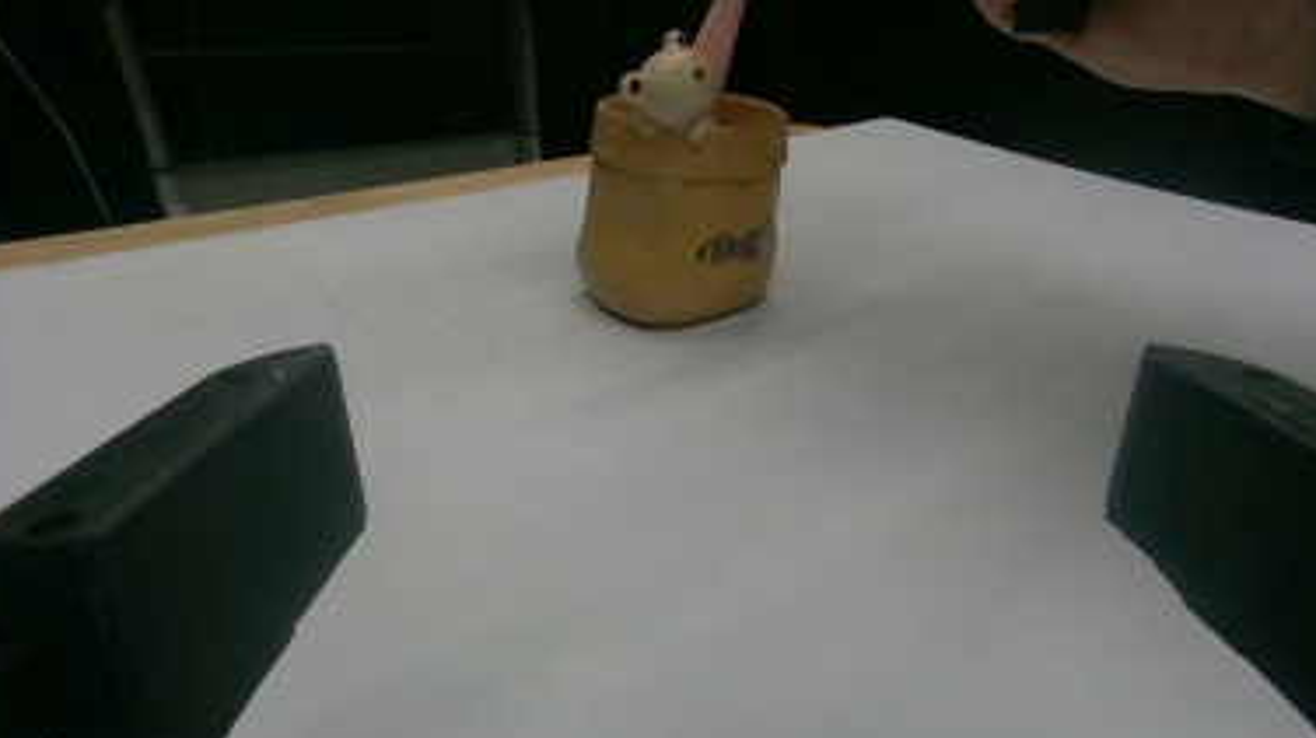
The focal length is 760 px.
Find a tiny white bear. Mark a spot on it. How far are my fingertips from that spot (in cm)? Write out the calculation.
Where the fingertips would meet: pixel (731, 388), depth ≈ 10.8 cm
Tiny white bear: pixel (666, 89), depth ≈ 25.2 cm
Ahead = object depth - fingertip depth = 25.2 - 10.8 = 14.4 cm
Right of the fingertips ≈ -1.5 cm
Down from the fingertips ≈ -10.6 cm
Total distance = sqrt(ahead^2 + right^2 + down^2) = sqrt(14.4^2 + (-1.5)^2 + (-10.6)^2) = 17.9 cm
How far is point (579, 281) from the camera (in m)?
0.347
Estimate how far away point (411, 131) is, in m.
1.689
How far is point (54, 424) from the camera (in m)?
0.229
